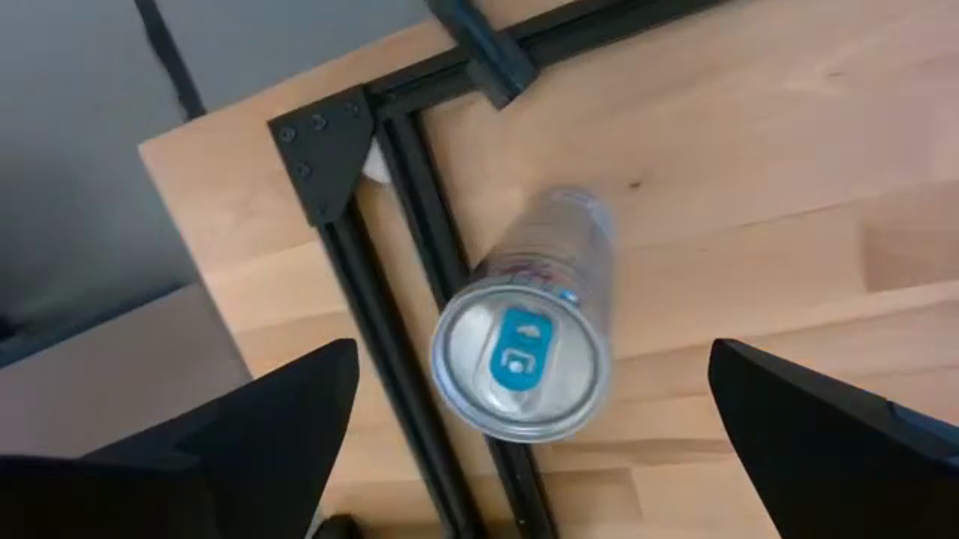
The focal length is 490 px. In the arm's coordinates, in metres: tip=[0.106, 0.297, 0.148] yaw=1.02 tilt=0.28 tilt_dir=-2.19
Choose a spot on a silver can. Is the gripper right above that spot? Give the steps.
Silver can: at (520, 339)
Where the gripper would land: (546, 315)
Gap right in the picture: about -0.007 m
Gap up in the picture: about -0.006 m
Picture right, in the arm's axes = (cos(yaw), sin(yaw)) = (cos(1.02), sin(1.02)) = (0.523, 0.852)
Picture up, in the arm's axes = (-sin(yaw), cos(yaw)) = (-0.852, 0.523)
Move = gap right * picture right + gap up * picture up = -0.007 * (0.523, 0.852) + (-0.006) * (-0.852, 0.523) = (0.001, -0.009) m
Goal = tip + move = (0.106, 0.297) + (0.001, -0.009) = (0.107, 0.288) m
Length of the move = sqrt(0.001^2 + (-0.009)^2) = 0.009 m
Lined up (within 0.02 m)? 0.009 < 0.02, so yes
